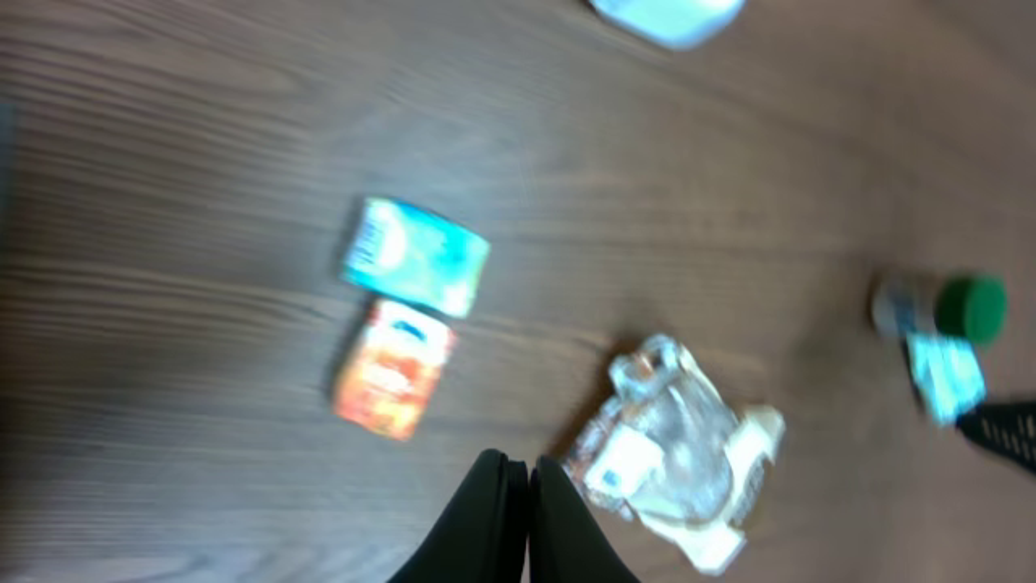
breadth of the green cap at pixel (973,297) = 0.062 metres.
the orange pack at pixel (394,366) width estimate = 0.054 metres.
the teal pack at pixel (415,258) - width = 0.053 metres.
closer to camera (the teal pack at pixel (415,258) vs the green cap at pixel (973,297)) = The teal pack.
